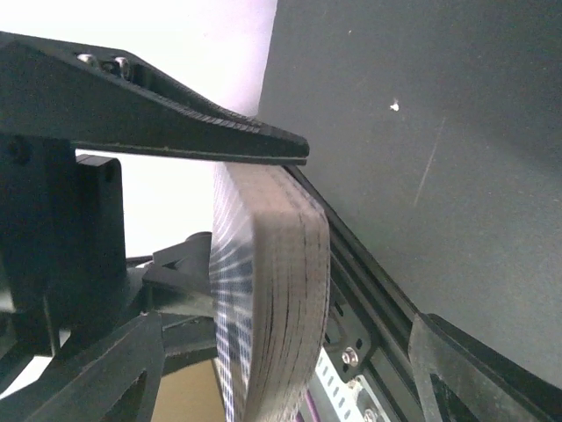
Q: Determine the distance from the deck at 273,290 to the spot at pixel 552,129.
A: 167mm
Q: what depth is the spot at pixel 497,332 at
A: 188mm
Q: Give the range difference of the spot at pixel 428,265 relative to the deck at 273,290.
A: 161mm
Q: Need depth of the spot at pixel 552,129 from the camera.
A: 159mm
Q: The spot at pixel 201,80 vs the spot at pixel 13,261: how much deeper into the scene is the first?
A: 408mm
